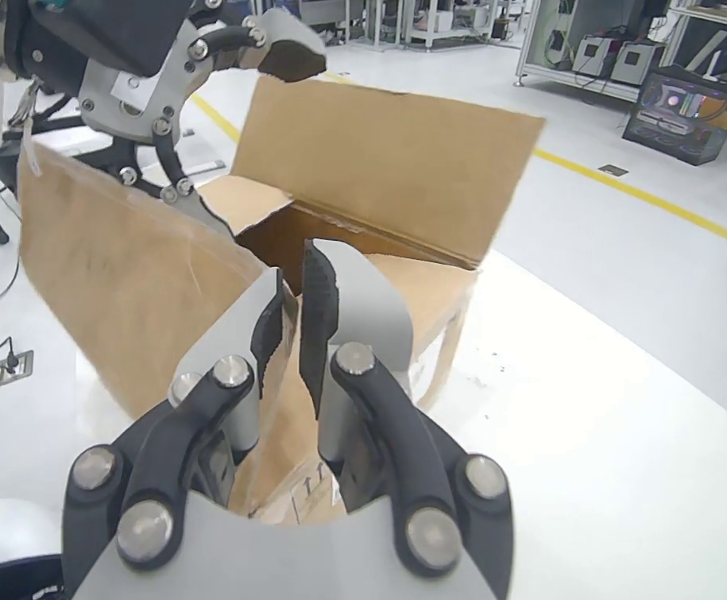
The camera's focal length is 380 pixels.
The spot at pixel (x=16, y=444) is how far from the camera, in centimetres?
88.9

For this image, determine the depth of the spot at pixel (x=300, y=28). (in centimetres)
19.5

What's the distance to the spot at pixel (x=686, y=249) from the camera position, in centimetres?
172.2

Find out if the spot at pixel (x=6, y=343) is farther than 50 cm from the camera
yes

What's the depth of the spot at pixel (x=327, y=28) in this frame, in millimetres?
4805

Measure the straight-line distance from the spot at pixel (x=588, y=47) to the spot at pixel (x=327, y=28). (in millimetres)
3369

